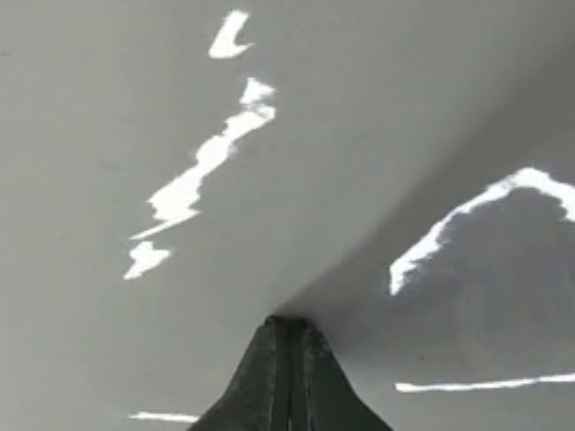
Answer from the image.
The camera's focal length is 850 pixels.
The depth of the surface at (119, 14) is 11.5 cm.
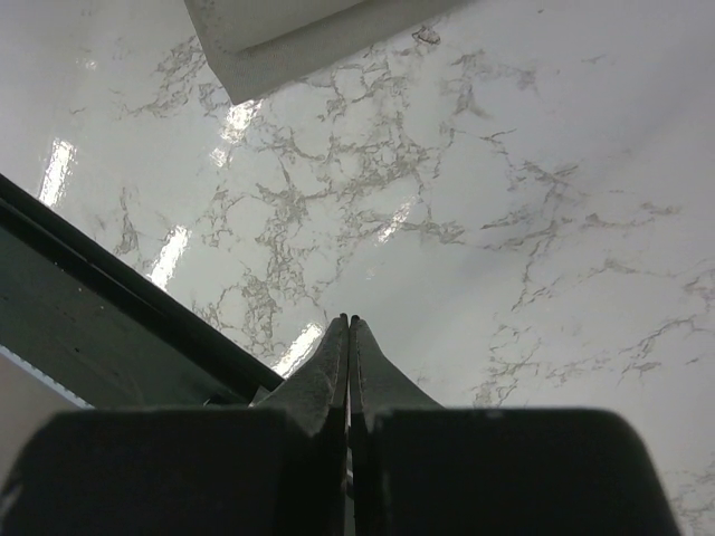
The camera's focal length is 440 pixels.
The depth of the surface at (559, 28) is 18.9 cm.
